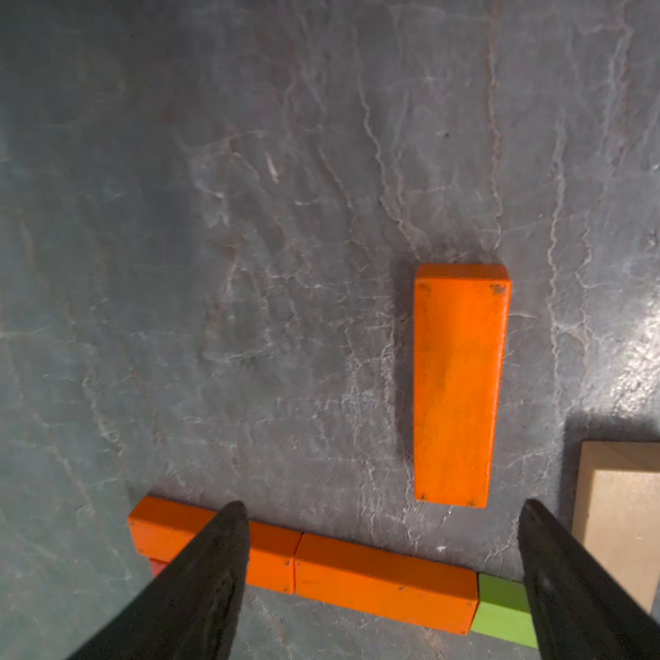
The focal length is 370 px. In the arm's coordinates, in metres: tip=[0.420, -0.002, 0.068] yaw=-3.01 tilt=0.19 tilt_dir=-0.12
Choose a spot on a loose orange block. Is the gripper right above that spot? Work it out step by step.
Loose orange block: at (458, 381)
Going straight down, the gripper lands at: (411, 414)
Gap right in the image: about 0.015 m
Gap up in the image: about 0.015 m
Image right, in the arm's axes = (cos(yaw), sin(yaw)) = (cos(-3.01), sin(-3.01)) = (-0.991, -0.131)
Image up, in the arm's axes = (-sin(yaw), cos(yaw)) = (0.131, -0.991)
Move = gap right * image right + gap up * image up = 0.015 * (-0.991, -0.131) + 0.015 * (0.131, -0.991) = (-0.013, -0.017) m
New position = tip + move = (0.420, -0.002) + (-0.013, -0.017) = (0.407, -0.019) m
Distance to move = sqrt((-0.013)^2 + (-0.017)^2) = 0.021 m
Lined up (within 0.02 m)? 0.021 >= 0.02, so no
